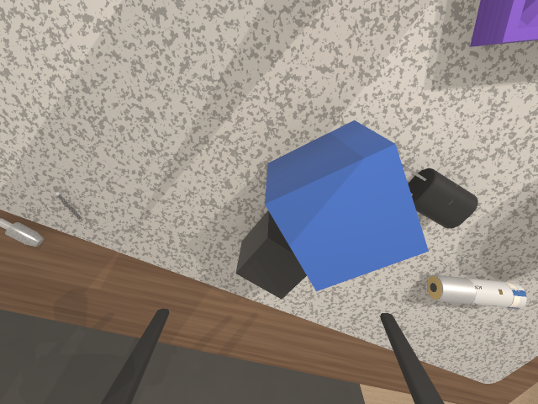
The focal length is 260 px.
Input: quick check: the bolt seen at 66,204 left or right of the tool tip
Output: The bolt seen at 66,204? left.
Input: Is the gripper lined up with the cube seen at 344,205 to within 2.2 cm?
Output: no
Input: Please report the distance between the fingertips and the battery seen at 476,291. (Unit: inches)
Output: Something like 7.3 in.
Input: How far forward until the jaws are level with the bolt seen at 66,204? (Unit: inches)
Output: The bolt seen at 66,204: 3.3 in.
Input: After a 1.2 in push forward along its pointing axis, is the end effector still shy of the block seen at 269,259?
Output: yes
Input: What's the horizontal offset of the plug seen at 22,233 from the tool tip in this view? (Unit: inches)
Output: 7.8 in left, roughly.
